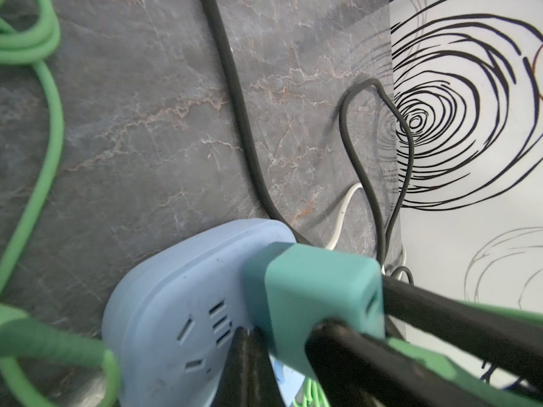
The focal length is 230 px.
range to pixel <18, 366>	63 millimetres
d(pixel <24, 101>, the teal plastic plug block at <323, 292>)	112 millimetres
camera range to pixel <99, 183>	83 millimetres
